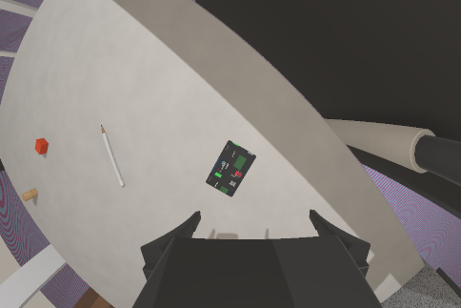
What movement along the gripper's own three axes takes its tips to the surface at x=417, y=42 (inches)?
Answer: right by 10, up by 8 and forward by 4
Moving forward 10 inches along where it's aimed, does the hand stay short of the card? Answer yes or no.
Answer: no
Shift needed to aim at the pen, excluding any forward motion (inches)?
Answer: left by 11 and up by 0
Aligning with the surface at x=427, y=82. Lateral correction? Vertical correction (inches)?
Answer: right by 12 and up by 6
left or right to line up w/ the card?
Answer: left
How far would the fingers have to move in a straight line to touch the surface at x=190, y=188 (inches)?
Answer: 9
